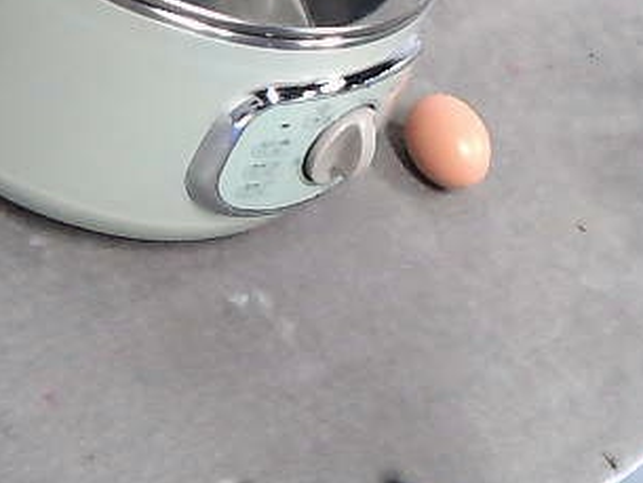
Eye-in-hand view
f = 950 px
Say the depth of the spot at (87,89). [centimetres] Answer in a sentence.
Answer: Along the camera's viewing axis, the spot at (87,89) is 34.6 cm out.
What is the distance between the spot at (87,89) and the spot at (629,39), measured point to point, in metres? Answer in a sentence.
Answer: The distance of the spot at (87,89) from the spot at (629,39) is about 0.529 m.
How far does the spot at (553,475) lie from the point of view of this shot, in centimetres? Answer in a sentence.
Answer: From the viewpoint of this photo, the spot at (553,475) is 45.9 cm away.
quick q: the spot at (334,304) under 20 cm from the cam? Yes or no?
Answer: No
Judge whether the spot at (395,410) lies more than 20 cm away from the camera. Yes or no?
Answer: Yes
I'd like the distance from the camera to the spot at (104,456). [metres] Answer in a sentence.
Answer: In this image, the depth of the spot at (104,456) is roughly 0.368 m.
